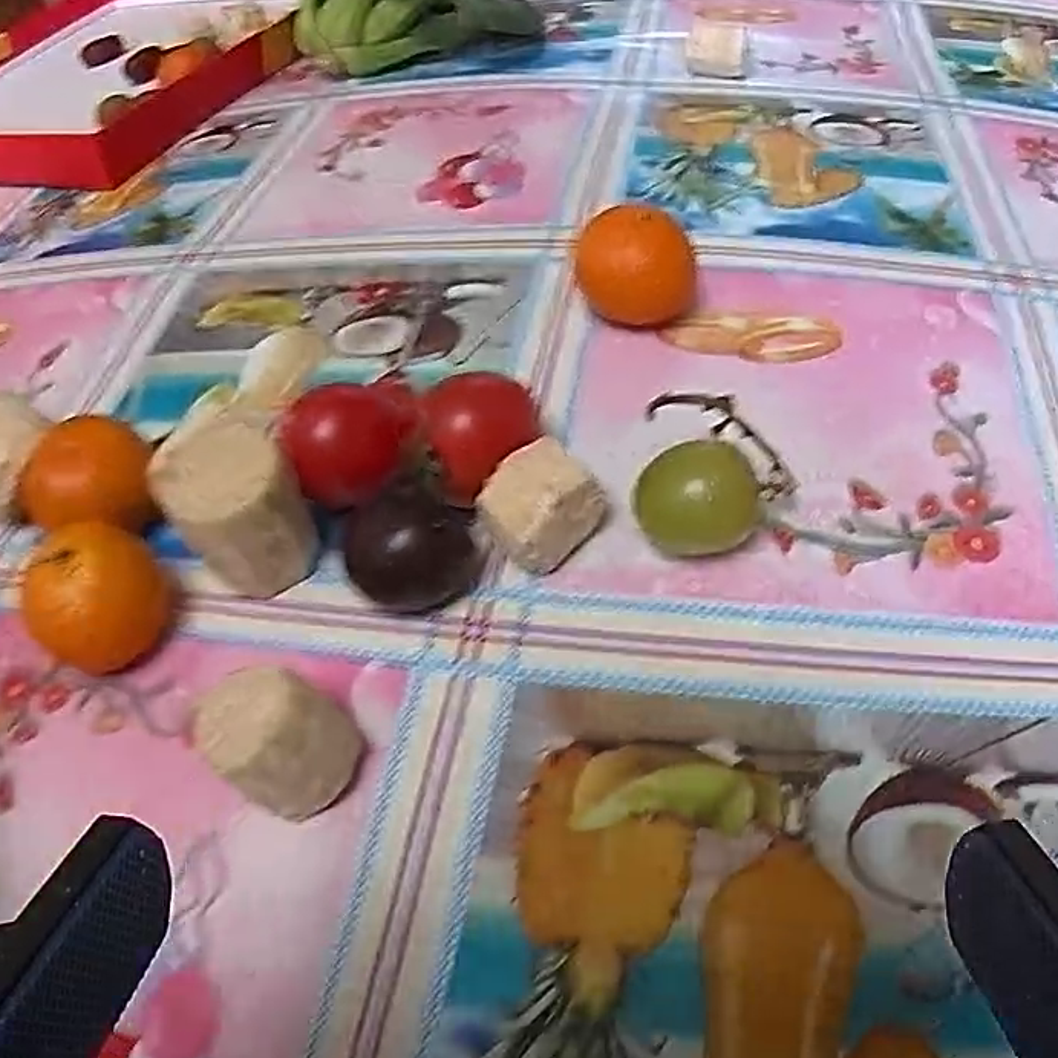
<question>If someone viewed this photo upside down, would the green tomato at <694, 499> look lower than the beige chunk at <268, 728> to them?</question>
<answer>yes</answer>
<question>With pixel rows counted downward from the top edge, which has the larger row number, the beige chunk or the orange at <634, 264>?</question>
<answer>the beige chunk</answer>
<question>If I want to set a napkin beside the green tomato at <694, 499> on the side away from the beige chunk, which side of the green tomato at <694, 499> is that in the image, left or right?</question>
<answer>right</answer>
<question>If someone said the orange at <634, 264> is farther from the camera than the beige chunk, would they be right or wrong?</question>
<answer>right</answer>
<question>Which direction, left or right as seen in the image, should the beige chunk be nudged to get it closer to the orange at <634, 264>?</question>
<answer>right</answer>
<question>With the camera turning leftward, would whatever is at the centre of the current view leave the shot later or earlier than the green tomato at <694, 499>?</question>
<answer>later</answer>
